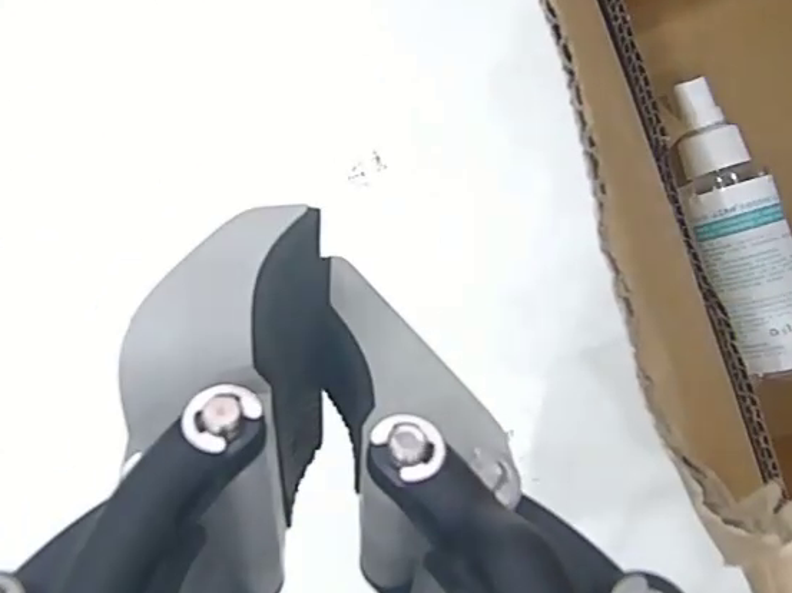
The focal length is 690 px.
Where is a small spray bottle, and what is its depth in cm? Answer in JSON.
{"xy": [739, 231], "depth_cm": 29.4}
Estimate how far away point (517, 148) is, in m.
0.367
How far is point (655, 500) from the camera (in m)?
0.344
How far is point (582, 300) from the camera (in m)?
0.356
